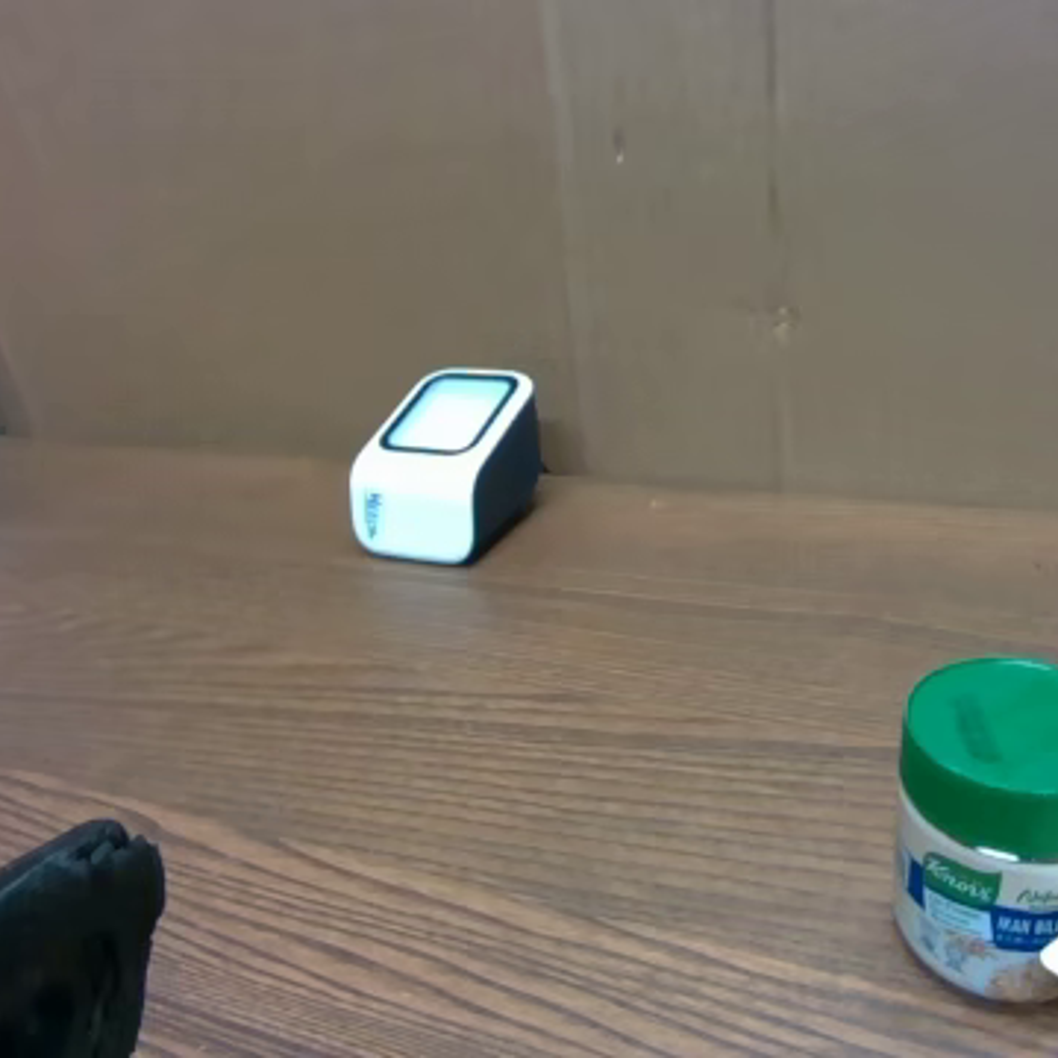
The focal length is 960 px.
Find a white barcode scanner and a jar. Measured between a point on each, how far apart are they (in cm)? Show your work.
White barcode scanner: pixel (442, 480), depth ≈ 56.7 cm
Jar: pixel (1018, 765), depth ≈ 26.0 cm
Offset in the image plane ≈ 24.2 cm
Depth offset = 56.7 − 26.0 = 30.7 cm
Straight-line distance = √(offset in the image plane² + depth offset²) = √(24.2² + 30.7²) = 39.1 cm
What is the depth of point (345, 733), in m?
0.435
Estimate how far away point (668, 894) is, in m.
0.335
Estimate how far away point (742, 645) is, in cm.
47.9
